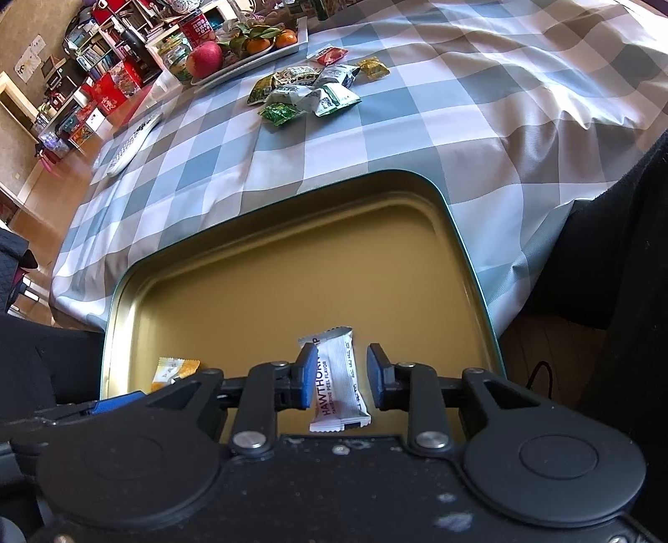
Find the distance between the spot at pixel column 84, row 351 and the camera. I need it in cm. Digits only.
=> 27.1
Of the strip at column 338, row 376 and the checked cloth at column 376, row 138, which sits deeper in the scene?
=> checked cloth
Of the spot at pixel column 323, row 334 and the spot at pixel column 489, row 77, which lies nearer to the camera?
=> spot at pixel column 323, row 334
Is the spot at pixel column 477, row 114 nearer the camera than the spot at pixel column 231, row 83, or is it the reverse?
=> spot at pixel column 477, row 114
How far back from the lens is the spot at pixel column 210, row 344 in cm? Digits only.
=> 23.4
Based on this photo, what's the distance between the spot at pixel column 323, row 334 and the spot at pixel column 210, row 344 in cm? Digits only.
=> 10.4
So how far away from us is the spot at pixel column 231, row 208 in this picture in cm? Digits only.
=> 29.2
